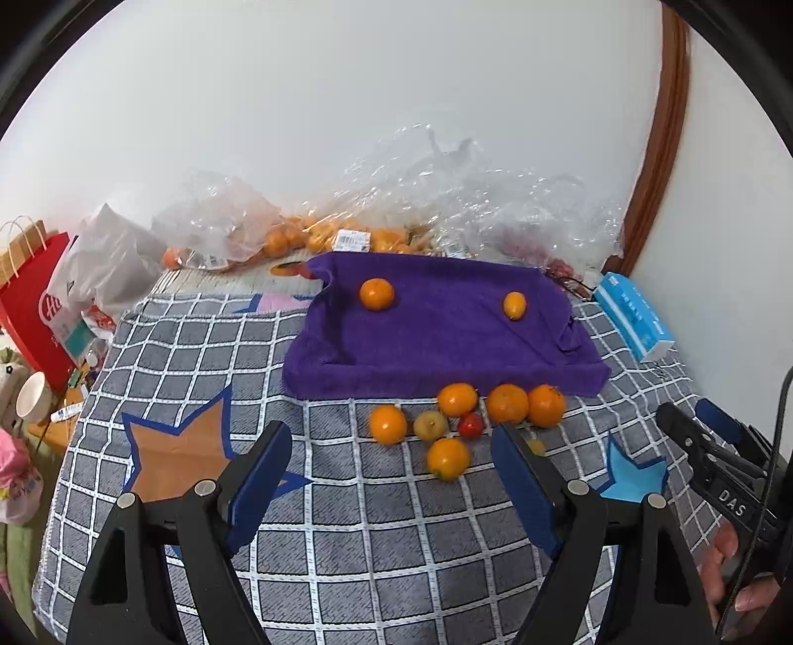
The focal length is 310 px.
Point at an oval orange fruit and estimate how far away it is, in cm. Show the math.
Position in the image: (458, 399)
Endpoints: (437, 400), (478, 400)
Size in pixels = 478 - 437 = 41 px
Actual size ≈ 3.7 cm
Depth = focal length × actual size / size in pixels = 310 × 3.7 / 41 = 28.0 cm
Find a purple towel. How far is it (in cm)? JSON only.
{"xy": [447, 330], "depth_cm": 35.8}
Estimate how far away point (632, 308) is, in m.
0.37
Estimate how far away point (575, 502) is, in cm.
6.2
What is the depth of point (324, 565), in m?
0.17
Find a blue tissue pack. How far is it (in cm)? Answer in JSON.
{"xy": [623, 303], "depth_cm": 38.8}
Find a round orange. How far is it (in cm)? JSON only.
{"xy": [508, 402], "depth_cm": 26.4}
